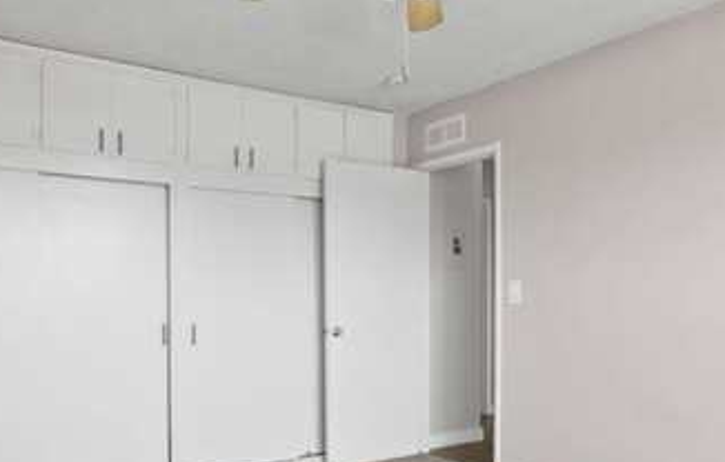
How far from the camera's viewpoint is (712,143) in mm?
3114

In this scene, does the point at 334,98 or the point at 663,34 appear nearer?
the point at 663,34

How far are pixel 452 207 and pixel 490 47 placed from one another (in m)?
1.66

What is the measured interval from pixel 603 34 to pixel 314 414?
274 cm

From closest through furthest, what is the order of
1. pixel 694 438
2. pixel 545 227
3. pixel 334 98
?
pixel 694 438 < pixel 545 227 < pixel 334 98

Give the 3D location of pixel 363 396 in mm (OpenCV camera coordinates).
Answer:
(4, 1106, 4311)

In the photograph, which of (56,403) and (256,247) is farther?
(256,247)

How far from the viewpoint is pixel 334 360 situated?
13.8 feet

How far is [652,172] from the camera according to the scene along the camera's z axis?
3346 mm

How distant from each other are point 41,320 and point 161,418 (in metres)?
0.86

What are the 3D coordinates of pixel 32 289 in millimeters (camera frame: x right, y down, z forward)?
(-1702, 309, 3345)

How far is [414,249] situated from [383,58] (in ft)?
4.66

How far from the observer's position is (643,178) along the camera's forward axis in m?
3.38

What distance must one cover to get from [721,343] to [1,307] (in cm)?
342

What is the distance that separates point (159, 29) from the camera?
10.9 ft

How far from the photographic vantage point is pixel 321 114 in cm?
453

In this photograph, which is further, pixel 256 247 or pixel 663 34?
pixel 256 247

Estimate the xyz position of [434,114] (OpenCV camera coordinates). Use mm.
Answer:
(481, -766, 4674)

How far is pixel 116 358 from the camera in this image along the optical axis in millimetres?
3578

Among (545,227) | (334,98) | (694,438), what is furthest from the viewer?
(334,98)

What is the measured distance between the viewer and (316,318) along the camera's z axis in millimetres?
4346

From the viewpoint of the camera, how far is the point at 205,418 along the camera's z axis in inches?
150

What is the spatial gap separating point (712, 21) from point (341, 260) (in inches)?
91.8
